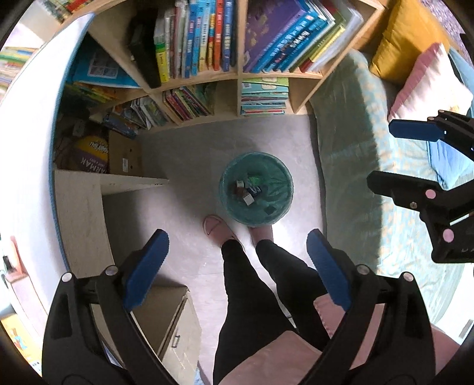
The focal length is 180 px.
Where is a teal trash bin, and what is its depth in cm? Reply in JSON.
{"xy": [262, 170], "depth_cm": 71.7}
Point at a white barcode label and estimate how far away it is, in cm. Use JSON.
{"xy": [124, 159], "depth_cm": 64.5}
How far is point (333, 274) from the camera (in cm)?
7.4
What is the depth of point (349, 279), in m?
0.06
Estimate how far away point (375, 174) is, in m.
0.09
